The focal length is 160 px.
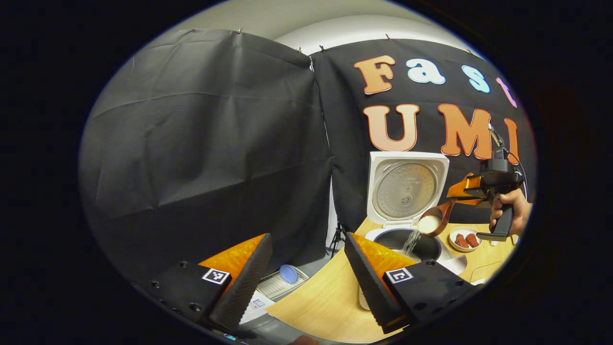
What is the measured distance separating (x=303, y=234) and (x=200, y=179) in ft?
2.50

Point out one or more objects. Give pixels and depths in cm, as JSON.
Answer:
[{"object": "rice cooker", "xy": [407, 191], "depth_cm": 35.6}]

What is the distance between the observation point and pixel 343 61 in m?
0.80

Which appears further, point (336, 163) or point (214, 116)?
point (336, 163)

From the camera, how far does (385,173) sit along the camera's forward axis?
35.2 centimetres

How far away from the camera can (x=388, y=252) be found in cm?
9.5

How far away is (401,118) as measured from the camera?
68.4cm

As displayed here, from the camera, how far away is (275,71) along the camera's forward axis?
0.69m

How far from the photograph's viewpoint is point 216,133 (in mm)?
463

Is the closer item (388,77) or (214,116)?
(214,116)

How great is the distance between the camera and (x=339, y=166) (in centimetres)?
104.2

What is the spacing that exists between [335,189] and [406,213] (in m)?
0.72

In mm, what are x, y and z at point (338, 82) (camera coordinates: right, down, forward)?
(224, -729, 886)

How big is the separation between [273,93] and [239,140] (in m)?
0.37

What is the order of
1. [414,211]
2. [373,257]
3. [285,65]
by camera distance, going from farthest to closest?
[285,65] > [414,211] > [373,257]

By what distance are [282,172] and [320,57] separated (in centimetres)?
110.7

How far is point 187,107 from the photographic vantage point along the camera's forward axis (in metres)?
0.35

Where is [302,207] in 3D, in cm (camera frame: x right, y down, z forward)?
(-2.5, 22.9, 88.4)
